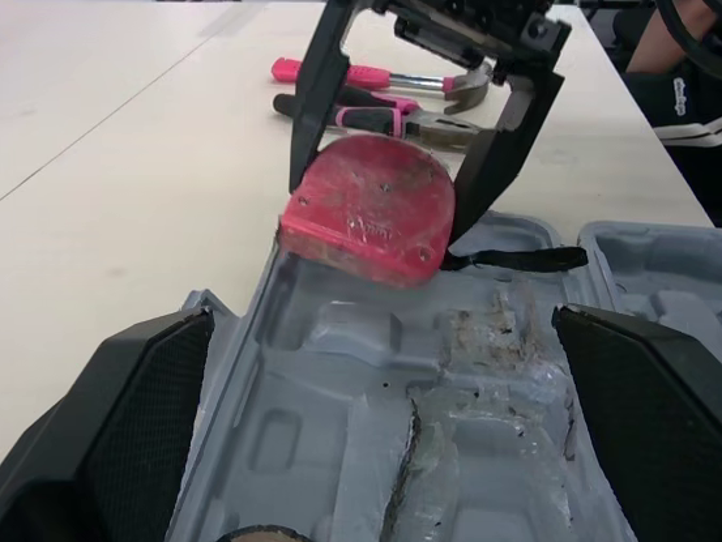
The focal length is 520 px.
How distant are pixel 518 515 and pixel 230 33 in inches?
21.47

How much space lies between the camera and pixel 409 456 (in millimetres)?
156

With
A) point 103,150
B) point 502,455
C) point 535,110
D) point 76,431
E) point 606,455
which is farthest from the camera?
point 103,150

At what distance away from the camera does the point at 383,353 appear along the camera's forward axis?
7.28 inches

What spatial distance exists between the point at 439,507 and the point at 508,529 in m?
0.019

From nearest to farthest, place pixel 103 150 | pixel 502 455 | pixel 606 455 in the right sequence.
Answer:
pixel 606 455
pixel 502 455
pixel 103 150

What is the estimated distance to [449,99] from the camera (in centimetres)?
38.2

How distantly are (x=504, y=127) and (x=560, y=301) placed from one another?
0.232 feet

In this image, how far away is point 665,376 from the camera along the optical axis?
0.069m

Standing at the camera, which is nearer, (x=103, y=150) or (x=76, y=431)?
(x=76, y=431)

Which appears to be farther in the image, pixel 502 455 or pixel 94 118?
pixel 94 118

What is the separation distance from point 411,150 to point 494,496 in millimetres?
126

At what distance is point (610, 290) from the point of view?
20.1cm

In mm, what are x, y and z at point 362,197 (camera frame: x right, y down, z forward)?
(0, -26, 186)

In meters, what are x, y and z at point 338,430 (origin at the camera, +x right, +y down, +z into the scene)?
(-0.007, 0.051, 0.164)

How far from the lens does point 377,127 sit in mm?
349

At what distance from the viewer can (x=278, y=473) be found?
15.3 centimetres

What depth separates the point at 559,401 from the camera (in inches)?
6.72

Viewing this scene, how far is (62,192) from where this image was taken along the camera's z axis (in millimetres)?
295

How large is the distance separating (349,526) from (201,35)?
0.542 meters

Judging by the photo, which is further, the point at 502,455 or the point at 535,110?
the point at 535,110

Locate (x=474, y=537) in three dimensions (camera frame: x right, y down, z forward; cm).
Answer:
(3.1, 7.2, 13.8)
